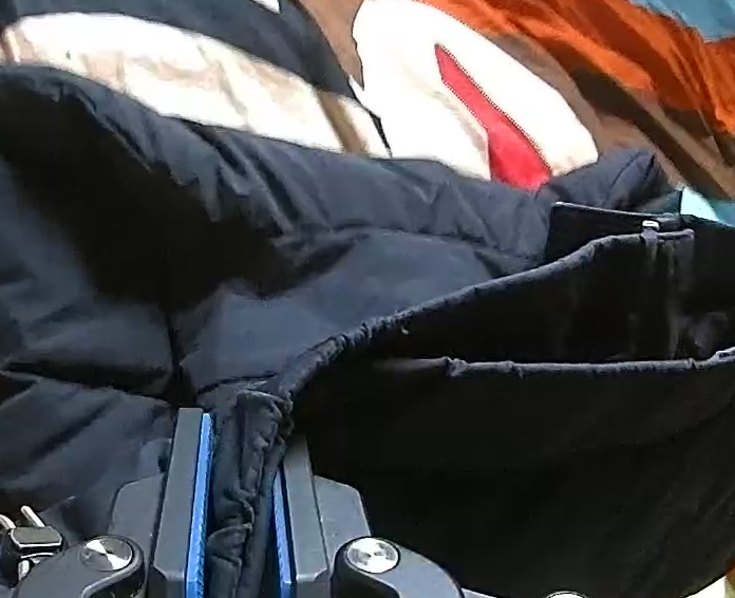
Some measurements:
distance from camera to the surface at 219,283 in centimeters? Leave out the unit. 33.9
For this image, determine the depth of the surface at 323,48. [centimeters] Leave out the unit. 48.1
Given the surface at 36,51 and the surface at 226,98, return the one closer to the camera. surface at 36,51
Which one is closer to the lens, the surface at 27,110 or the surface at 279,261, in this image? surface at 27,110
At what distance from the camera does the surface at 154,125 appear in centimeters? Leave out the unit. 31.3
